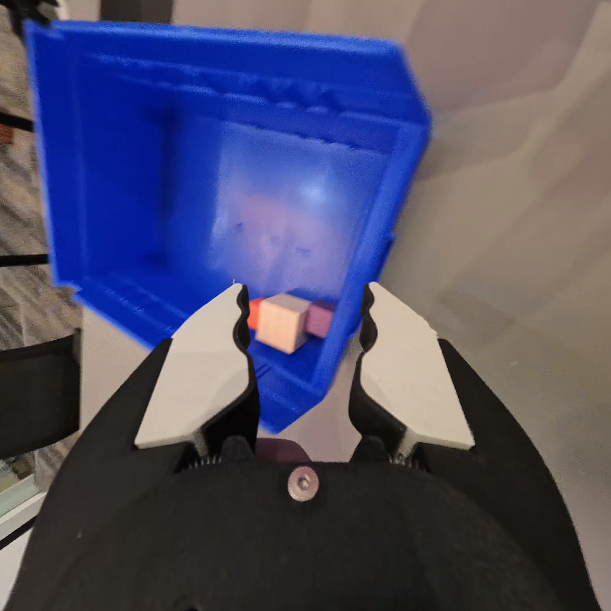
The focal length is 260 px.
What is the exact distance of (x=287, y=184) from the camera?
0.235 metres

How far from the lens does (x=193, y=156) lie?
0.274 m

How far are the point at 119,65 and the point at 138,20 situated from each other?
128mm

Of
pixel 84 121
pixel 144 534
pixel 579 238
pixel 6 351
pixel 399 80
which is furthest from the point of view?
pixel 6 351

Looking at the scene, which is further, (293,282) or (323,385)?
(293,282)

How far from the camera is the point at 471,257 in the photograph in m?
0.188

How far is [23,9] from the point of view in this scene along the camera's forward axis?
108.3 centimetres

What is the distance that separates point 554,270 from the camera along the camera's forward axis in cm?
16.9

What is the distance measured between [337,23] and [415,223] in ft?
0.518

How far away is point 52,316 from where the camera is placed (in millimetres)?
2124

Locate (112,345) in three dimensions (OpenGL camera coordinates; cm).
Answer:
(-34.3, -7.2, -45.6)

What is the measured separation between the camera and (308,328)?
0.230 meters

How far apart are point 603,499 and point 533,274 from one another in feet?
0.570

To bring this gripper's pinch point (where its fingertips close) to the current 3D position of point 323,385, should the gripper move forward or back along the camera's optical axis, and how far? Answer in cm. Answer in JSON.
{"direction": "forward", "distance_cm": 6.5}

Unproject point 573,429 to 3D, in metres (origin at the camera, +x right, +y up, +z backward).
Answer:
(0.193, -0.089, -0.185)

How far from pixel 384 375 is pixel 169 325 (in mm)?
227

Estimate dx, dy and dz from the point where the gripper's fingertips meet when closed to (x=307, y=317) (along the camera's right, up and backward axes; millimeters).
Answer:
(2, -21, -85)

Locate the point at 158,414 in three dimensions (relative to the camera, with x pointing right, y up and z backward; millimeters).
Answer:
(-37, -28, -65)

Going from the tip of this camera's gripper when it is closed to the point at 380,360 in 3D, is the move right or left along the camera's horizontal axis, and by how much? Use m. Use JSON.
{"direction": "right", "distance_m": 0.023}

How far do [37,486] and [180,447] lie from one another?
5.375 metres

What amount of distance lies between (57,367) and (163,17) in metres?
0.876

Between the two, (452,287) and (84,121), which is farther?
(84,121)

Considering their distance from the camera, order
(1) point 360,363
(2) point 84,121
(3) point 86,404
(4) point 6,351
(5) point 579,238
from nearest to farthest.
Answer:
1. (1) point 360,363
2. (5) point 579,238
3. (2) point 84,121
4. (3) point 86,404
5. (4) point 6,351

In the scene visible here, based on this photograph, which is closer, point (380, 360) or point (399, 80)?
point (380, 360)

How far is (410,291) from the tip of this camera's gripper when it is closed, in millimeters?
111

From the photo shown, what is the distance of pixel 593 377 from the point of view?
0.568ft

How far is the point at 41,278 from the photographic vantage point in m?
2.049
